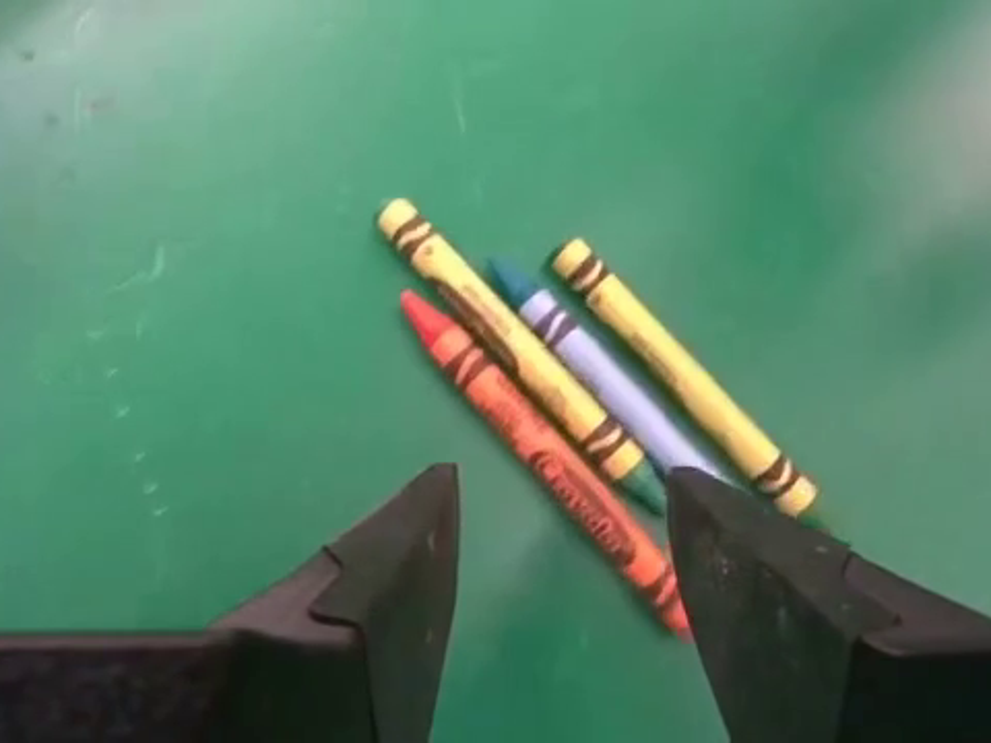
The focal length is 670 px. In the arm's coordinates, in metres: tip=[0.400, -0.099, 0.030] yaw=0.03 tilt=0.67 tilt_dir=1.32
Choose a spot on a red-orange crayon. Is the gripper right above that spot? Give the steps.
Red-orange crayon: at (585, 496)
Spot straight below the gripper: (522, 512)
Error right in the picture: about 0.011 m
Error up in the picture: about 0.003 m
Picture right, in the arm's axes = (cos(yaw), sin(yaw)) = (cos(0.03), sin(0.03)) = (1.000, 0.030)
Picture up, in the arm's axes = (-sin(yaw), cos(yaw)) = (-0.030, 1.000)
Move = error right * picture right + error up * picture up = 0.011 * (1.000, 0.030) + 0.003 * (-0.030, 1.000) = (0.011, 0.003) m
Goal = tip + move = (0.400, -0.099) + (0.011, 0.003) = (0.411, -0.096) m
Distance to move = sqrt(0.011^2 + 0.003^2) = 0.011 m
Lined up (within 0.02 m)? 0.011 < 0.02, so yes
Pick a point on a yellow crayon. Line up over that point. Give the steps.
Yellow crayon: at (762, 463)
Spot straight below the gripper: (522, 512)
Error right in the picture: about 0.051 m
Error up in the picture: about 0.010 m
Picture right, in the arm's axes = (cos(yaw), sin(yaw)) = (cos(0.03), sin(0.03)) = (1.000, 0.030)
Picture up, in the arm's axes = (-sin(yaw), cos(yaw)) = (-0.030, 1.000)
Move = error right * picture right + error up * picture up = 0.051 * (1.000, 0.030) + 0.010 * (-0.030, 1.000) = (0.051, 0.012) m
Goal = tip + move = (0.400, -0.099) + (0.051, 0.012) = (0.451, -0.087) m
Distance to move = sqrt(0.051^2 + 0.012^2) = 0.052 m
Lined up already (within 0.02 m)? 0.052 >= 0.02, so no
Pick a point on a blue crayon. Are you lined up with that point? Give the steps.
Blue crayon: at (570, 341)
Spot straight below the gripper: (522, 512)
Error right in the picture: about 0.009 m
Error up in the picture: about 0.036 m
Picture right, in the arm's axes = (cos(yaw), sin(yaw)) = (cos(0.03), sin(0.03)) = (1.000, 0.030)
Picture up, in the arm's axes = (-sin(yaw), cos(yaw)) = (-0.030, 1.000)
Move = error right * picture right + error up * picture up = 0.009 * (1.000, 0.030) + 0.036 * (-0.030, 1.000) = (0.008, 0.036) m
Goal = tip + move = (0.400, -0.099) + (0.008, 0.036) = (0.408, -0.063) m
Distance to move = sqrt(0.008^2 + 0.036^2) = 0.037 m
Lined up (within 0.02 m)? 0.037 >= 0.02, so no
